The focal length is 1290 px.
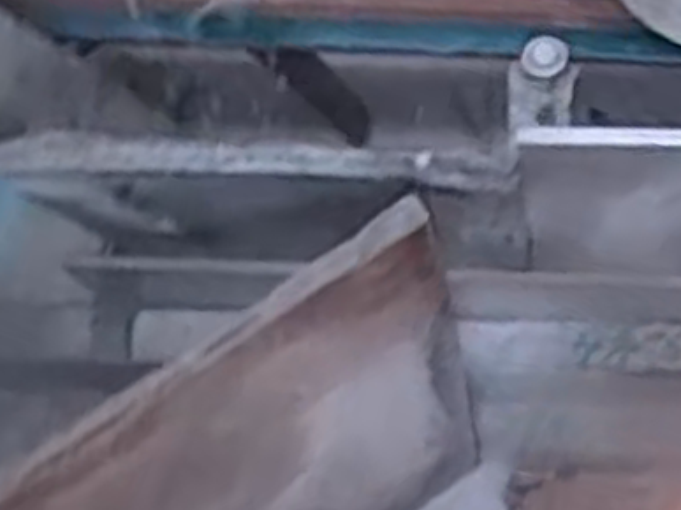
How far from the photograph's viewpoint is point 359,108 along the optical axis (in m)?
1.311

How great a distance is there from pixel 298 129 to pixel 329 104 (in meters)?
0.041

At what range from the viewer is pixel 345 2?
2.913ft

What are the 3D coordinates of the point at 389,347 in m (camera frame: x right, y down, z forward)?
(0.031, 0.058, 0.813)

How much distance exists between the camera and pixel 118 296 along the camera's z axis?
1172 millimetres

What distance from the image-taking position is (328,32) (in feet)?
2.869

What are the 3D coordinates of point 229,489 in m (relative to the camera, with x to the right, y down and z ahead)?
(-0.068, 0.149, 0.845)

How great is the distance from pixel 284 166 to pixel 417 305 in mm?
121

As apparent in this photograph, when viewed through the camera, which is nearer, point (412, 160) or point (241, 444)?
point (412, 160)

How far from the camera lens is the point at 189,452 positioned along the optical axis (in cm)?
76.1

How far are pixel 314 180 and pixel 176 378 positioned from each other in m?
0.135

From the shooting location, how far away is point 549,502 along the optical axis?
3.925 feet

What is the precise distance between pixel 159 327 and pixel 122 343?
0.107ft

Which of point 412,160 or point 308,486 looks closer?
point 412,160

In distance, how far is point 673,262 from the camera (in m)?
0.940

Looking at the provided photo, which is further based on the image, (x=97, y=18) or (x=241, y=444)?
(x=97, y=18)

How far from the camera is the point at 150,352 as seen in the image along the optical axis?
114.7 centimetres

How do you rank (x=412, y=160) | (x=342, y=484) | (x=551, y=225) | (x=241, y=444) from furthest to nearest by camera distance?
1. (x=342, y=484)
2. (x=551, y=225)
3. (x=241, y=444)
4. (x=412, y=160)

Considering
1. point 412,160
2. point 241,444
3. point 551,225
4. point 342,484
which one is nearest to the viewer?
point 412,160

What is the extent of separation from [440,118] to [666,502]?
44.8 centimetres

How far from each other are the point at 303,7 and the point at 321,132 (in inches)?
16.78

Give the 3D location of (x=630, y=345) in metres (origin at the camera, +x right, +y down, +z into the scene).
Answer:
(0.243, 0.077, 1.062)

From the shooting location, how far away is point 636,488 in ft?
4.080
